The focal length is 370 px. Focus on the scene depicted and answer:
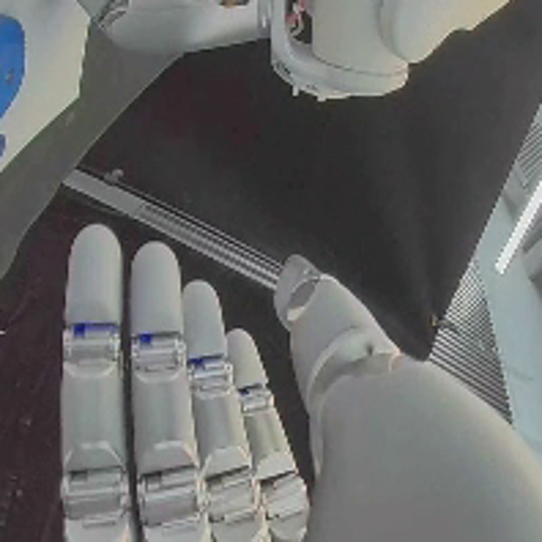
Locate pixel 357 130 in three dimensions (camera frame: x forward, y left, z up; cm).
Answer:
(114.9, -25.5, 36.5)

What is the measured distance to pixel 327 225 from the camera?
1238mm

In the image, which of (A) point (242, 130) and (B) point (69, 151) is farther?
(A) point (242, 130)

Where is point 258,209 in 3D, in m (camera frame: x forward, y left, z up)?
(1.184, 0.040, 0.155)

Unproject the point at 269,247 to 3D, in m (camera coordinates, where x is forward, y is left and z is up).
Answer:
(1.195, 0.005, 0.059)

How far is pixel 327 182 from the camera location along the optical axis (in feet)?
3.915

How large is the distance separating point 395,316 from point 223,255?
0.676m

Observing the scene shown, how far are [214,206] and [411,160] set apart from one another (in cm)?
64.9

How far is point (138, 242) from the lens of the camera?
0.954 meters

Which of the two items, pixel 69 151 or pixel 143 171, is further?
pixel 143 171

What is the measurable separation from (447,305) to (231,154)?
0.952 metres

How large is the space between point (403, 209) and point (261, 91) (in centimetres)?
56.9

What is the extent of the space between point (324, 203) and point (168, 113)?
527 millimetres

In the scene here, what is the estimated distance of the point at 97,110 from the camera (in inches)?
18.60

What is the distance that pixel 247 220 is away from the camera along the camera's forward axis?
117.9 cm

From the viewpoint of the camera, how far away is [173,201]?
1116mm

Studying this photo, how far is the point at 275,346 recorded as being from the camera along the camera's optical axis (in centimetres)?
98.4

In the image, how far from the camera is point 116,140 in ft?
3.443

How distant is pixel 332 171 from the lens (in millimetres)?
1185

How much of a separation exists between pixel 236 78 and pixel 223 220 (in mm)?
338
